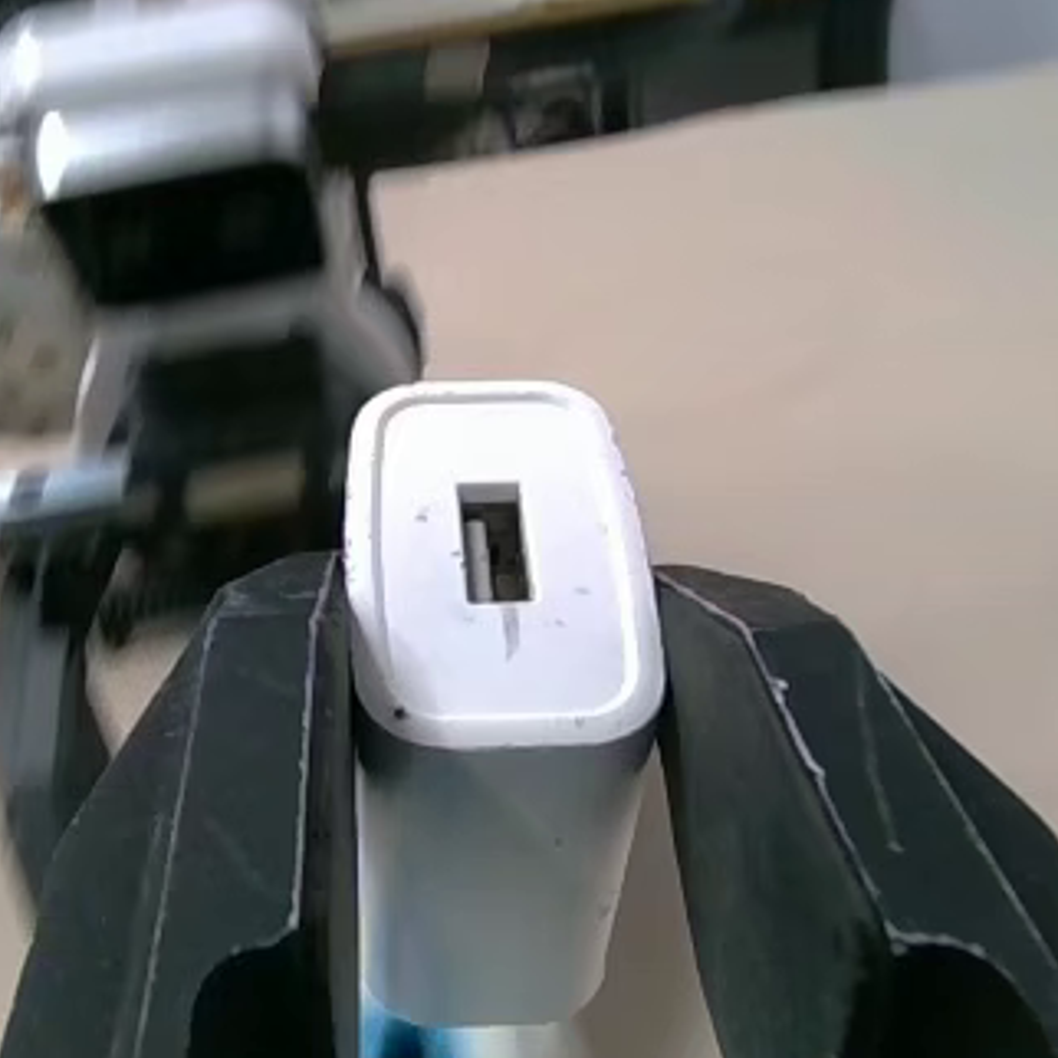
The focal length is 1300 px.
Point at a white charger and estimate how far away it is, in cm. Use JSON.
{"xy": [497, 671], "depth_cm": 8.8}
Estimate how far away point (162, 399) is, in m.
0.207
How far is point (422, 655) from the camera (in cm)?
8.9
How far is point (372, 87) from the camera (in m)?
0.194
